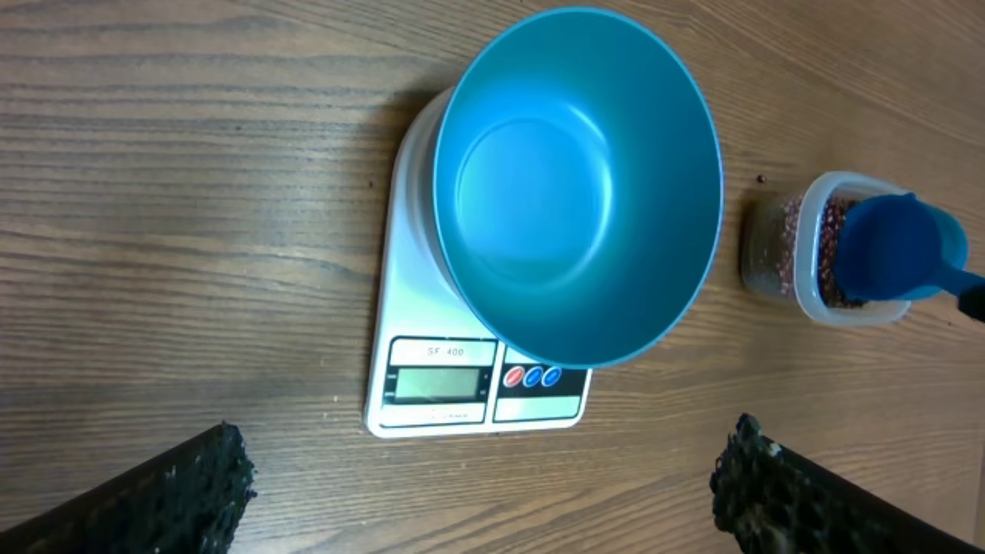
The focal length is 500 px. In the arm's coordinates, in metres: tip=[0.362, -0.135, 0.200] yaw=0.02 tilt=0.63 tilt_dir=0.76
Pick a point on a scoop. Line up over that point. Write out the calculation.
Scoop: pixel (902, 245)
Where the gripper would land: (317, 321)
Error right in the image ≈ 0.418 m
Error up in the image ≈ 0.048 m
Image right, in the arm's axes = (cos(yaw), sin(yaw)) = (cos(0.02), sin(0.02)) = (1.000, 0.020)
Image up, in the arm's axes = (-sin(yaw), cos(yaw)) = (-0.020, 1.000)
Move = error right * image right + error up * image up = 0.418 * (1.000, 0.020) + 0.048 * (-0.020, 1.000) = (0.417, 0.056) m
New position = tip + move = (0.362, -0.135) + (0.417, 0.056) = (0.779, -0.079) m
Distance to move = sqrt(0.417^2 + 0.056^2) = 0.421 m
Lined up before the move (within 0.02 m)? 0.421 >= 0.02, so no
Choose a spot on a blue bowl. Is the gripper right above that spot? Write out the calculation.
Blue bowl: pixel (577, 183)
Where the gripper would land: (317, 321)
Error right in the image ≈ 0.145 m
Error up in the image ≈ 0.081 m
Image right, in the arm's axes = (cos(yaw), sin(yaw)) = (cos(0.02), sin(0.02)) = (1.000, 0.020)
Image up, in the arm's axes = (-sin(yaw), cos(yaw)) = (-0.020, 1.000)
Move = error right * image right + error up * image up = 0.145 * (1.000, 0.020) + 0.081 * (-0.020, 1.000) = (0.143, 0.084) m
New position = tip + move = (0.362, -0.135) + (0.143, 0.084) = (0.505, -0.051) m
Distance to move = sqrt(0.143^2 + 0.084^2) = 0.166 m
Lined up (within 0.02 m)? 0.166 >= 0.02, so no
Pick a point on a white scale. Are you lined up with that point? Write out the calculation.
White scale: pixel (460, 377)
Where the gripper would land: (317, 321)
Error right in the image ≈ 0.079 m
Error up in the image ≈ -0.037 m
Image right, in the arm's axes = (cos(yaw), sin(yaw)) = (cos(0.02), sin(0.02)) = (1.000, 0.020)
Image up, in the arm's axes = (-sin(yaw), cos(yaw)) = (-0.020, 1.000)
Move = error right * image right + error up * image up = 0.079 * (1.000, 0.020) + (-0.037) * (-0.020, 1.000) = (0.080, -0.035) m
New position = tip + move = (0.362, -0.135) + (0.080, -0.035) = (0.442, -0.170) m
Distance to move = sqrt(0.080^2 + (-0.035)^2) = 0.087 m
Lined up (within 0.02 m)? 0.087 >= 0.02, so no
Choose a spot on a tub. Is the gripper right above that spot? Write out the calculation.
Tub: pixel (777, 253)
Where the gripper would land: (317, 321)
Error right in the image ≈ 0.340 m
Error up in the image ≈ 0.041 m
Image right, in the arm's axes = (cos(yaw), sin(yaw)) = (cos(0.02), sin(0.02)) = (1.000, 0.020)
Image up, in the arm's axes = (-sin(yaw), cos(yaw)) = (-0.020, 1.000)
Move = error right * image right + error up * image up = 0.340 * (1.000, 0.020) + 0.041 * (-0.020, 1.000) = (0.339, 0.048) m
New position = tip + move = (0.362, -0.135) + (0.339, 0.048) = (0.701, -0.087) m
Distance to move = sqrt(0.339^2 + 0.048^2) = 0.342 m
Lined up (within 0.02 m)? 0.342 >= 0.02, so no
